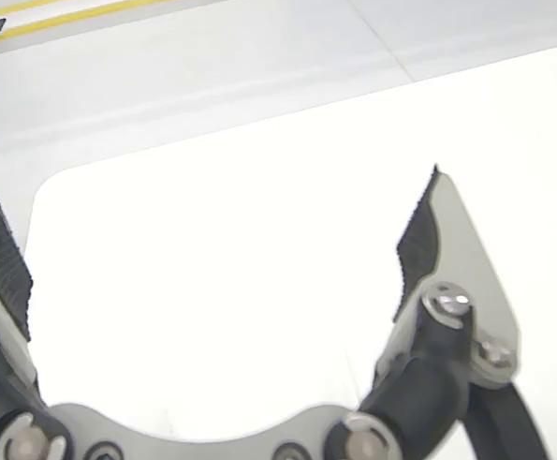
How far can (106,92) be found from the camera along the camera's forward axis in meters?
1.497

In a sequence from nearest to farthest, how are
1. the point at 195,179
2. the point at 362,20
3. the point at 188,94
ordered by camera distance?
1. the point at 195,179
2. the point at 188,94
3. the point at 362,20

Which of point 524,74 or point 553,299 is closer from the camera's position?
point 553,299

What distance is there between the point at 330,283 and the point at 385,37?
4.760 feet

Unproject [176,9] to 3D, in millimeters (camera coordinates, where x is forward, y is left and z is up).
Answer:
(1789, 433, 949)

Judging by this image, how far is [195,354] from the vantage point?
290 mm

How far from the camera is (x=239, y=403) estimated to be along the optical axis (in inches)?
10.73

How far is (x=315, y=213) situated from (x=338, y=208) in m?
0.017

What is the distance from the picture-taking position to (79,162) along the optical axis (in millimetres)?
1318

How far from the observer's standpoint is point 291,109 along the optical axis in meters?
1.379

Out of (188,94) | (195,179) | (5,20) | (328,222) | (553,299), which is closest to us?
(553,299)

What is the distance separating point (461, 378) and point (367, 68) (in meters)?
1.500

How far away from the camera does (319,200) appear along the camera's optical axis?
356 millimetres

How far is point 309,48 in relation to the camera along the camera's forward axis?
1545 millimetres

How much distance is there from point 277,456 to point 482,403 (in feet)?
0.152

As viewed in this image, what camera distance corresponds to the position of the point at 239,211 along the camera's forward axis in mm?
356

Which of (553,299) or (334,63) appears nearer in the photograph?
(553,299)

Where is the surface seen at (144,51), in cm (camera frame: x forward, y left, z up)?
(162.8, 51.9, 69.5)

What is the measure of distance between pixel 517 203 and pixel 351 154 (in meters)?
0.124

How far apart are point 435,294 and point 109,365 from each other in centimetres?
24.8

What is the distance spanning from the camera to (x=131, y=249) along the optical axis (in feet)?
1.117

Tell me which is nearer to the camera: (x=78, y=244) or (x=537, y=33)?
(x=78, y=244)

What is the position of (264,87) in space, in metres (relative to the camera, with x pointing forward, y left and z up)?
(1.444, 0.042, 0.467)
